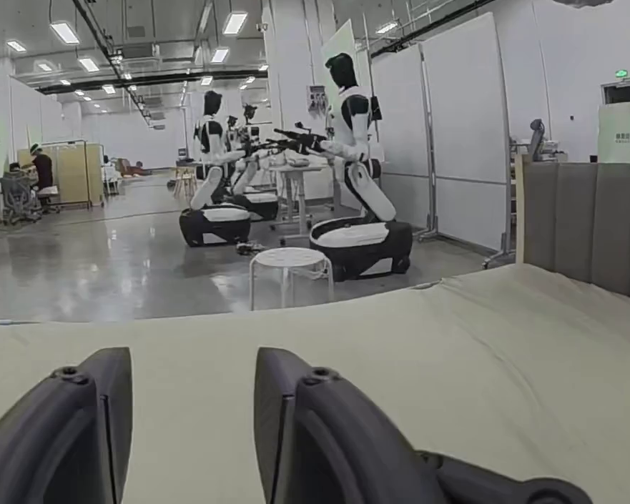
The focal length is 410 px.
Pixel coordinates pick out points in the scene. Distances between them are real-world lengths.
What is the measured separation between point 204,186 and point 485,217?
8.735 ft

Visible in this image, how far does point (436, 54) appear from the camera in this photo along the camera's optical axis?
3.26 m

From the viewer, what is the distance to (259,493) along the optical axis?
19.45 inches

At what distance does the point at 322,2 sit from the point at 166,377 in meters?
6.65

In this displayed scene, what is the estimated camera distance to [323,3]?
585.7 centimetres

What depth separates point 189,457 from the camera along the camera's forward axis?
55.3cm

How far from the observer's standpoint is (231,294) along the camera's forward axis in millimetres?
2727

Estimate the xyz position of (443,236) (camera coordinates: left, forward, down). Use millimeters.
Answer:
(-1225, 3807, -107)

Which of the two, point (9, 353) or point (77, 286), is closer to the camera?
point (9, 353)

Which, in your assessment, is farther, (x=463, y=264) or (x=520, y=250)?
(x=463, y=264)

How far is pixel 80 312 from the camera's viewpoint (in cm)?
231.1

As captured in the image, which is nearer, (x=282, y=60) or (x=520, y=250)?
(x=520, y=250)

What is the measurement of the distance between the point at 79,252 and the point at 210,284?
6.853 ft

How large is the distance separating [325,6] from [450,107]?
12.730 feet

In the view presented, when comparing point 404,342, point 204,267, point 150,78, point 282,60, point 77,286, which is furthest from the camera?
point 150,78

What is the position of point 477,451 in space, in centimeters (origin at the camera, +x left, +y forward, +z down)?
(-26.0, 56.0, 30.2)

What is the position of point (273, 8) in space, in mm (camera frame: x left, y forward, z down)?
(477, 5687, -3854)

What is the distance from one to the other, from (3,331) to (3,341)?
7.3 cm

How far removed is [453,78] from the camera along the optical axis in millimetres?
3154

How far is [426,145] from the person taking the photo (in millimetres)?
3740

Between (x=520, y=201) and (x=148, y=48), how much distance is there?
8482mm

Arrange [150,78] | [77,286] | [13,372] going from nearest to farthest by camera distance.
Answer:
[13,372]
[77,286]
[150,78]

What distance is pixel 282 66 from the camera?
5.95m
